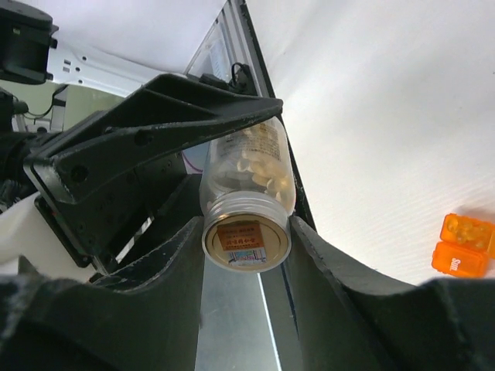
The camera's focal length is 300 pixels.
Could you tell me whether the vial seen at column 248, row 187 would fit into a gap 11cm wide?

yes

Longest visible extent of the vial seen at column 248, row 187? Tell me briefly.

Approximately 7.4cm.

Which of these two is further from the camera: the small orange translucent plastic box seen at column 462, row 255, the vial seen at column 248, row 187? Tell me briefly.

The small orange translucent plastic box is more distant.

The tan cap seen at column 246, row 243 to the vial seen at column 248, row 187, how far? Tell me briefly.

Roughly 2.5cm.

